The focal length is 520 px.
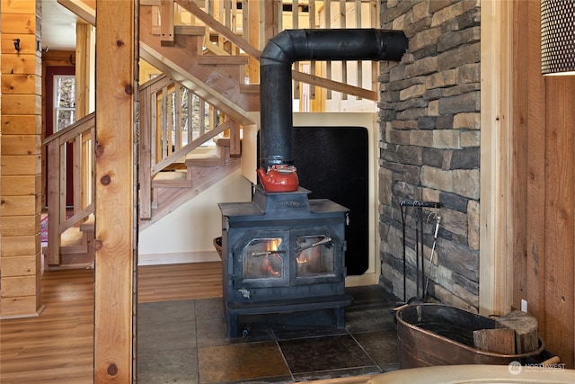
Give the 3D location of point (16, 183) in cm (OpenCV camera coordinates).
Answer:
(-188, -6, 364)

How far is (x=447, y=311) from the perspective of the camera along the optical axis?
8.56ft

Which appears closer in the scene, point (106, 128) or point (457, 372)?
point (457, 372)

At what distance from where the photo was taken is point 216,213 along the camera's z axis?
5297 mm

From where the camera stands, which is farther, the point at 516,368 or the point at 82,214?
the point at 82,214

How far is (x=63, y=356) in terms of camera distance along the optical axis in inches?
115

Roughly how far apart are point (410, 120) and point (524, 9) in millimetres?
1265

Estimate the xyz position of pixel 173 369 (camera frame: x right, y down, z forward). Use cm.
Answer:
(-60, 93, 274)

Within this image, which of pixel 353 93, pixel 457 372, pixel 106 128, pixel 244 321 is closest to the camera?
pixel 457 372

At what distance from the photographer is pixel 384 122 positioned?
13.5 ft

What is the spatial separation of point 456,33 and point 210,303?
247cm

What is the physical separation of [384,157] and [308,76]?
877mm

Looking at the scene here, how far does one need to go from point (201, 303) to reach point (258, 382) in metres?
1.39

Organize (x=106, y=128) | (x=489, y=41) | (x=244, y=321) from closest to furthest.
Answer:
1. (x=106, y=128)
2. (x=489, y=41)
3. (x=244, y=321)

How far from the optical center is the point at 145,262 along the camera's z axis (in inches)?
202

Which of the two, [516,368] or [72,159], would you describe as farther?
[72,159]

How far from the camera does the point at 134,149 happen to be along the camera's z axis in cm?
210

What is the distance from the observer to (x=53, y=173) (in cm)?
475

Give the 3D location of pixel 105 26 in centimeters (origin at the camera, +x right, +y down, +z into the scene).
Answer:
(-71, -65, 205)

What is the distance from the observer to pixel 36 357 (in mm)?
2910

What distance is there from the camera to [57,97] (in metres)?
9.23

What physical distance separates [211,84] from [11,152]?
1491mm

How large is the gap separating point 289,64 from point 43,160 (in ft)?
18.8
